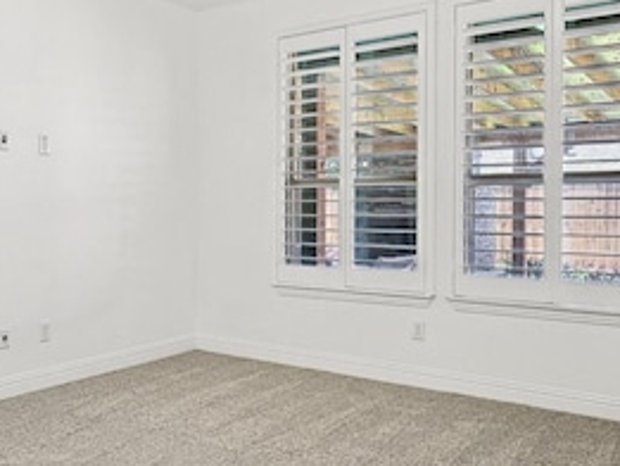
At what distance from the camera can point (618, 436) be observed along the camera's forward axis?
13.4 feet

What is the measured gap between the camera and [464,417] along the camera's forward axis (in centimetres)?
426

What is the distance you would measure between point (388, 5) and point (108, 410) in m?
3.12

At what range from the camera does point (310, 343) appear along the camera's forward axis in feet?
17.5

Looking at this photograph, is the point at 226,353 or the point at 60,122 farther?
the point at 226,353

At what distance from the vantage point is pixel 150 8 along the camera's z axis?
5.23m

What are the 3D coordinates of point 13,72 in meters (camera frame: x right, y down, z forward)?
(-1.78, -0.96, 4.15)

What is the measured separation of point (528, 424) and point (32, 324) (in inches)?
113

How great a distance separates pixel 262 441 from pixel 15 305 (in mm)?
1732

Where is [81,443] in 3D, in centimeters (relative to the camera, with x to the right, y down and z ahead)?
(-112, 102, 346)

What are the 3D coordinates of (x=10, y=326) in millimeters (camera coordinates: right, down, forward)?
(-1804, 567, 4192)

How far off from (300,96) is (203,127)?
869 mm

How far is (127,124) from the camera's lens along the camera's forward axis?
505 centimetres

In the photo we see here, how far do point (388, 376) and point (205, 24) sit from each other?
9.78 feet

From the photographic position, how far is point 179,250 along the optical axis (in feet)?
18.3

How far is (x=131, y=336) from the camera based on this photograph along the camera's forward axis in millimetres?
5146

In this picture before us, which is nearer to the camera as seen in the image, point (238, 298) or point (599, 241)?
point (599, 241)

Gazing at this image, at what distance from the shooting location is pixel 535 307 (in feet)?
14.9

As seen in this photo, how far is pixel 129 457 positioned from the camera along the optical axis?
331cm

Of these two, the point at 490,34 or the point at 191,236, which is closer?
the point at 490,34

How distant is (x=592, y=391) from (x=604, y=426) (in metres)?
0.23
